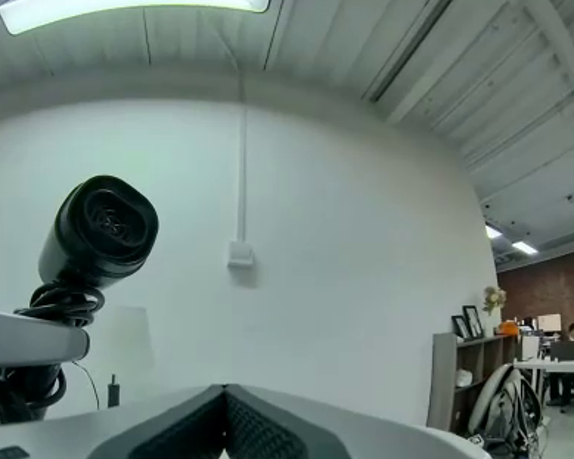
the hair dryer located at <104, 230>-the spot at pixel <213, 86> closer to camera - The hair dryer located at <104, 230>
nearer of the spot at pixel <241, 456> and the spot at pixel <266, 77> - The spot at pixel <241, 456>
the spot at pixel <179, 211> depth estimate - 0.78 m
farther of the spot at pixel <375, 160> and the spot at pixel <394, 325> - The spot at pixel <375, 160>
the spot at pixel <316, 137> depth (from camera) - 1.19 m
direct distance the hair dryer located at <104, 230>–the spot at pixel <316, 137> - 1.22 m
